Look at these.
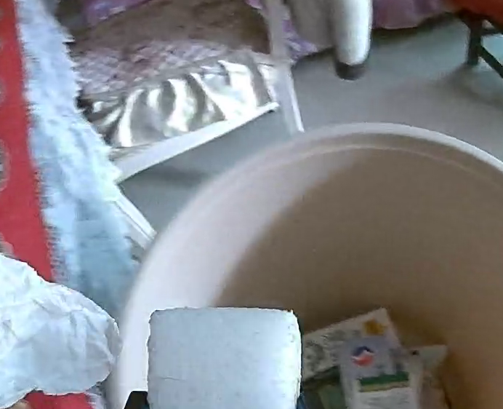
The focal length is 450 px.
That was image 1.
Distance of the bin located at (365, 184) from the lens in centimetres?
Roughly 29.4cm
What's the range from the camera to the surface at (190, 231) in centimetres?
Roughly 26.3cm
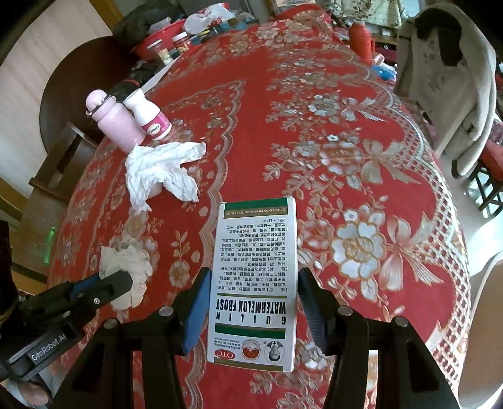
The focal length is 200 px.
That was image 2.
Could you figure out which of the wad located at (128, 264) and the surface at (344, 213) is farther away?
The surface at (344, 213)
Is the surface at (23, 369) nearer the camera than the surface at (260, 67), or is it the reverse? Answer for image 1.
The surface at (23, 369)
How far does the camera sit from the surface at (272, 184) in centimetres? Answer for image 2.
Roughly 20.7cm
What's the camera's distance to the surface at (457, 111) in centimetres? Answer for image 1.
Roughly 119.8cm
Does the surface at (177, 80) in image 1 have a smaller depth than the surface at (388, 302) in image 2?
No
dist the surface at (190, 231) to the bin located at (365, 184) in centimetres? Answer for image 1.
Roughly 12.0cm
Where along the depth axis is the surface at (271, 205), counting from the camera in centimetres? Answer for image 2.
Roughly 12.2cm
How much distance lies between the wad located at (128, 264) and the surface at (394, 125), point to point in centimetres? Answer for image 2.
Roughly 34.0cm
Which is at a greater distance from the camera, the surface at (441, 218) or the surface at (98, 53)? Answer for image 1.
The surface at (98, 53)
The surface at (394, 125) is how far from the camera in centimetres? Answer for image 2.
Roughly 20.0cm
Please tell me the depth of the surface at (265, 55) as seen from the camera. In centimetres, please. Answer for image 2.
Roughly 43.5cm
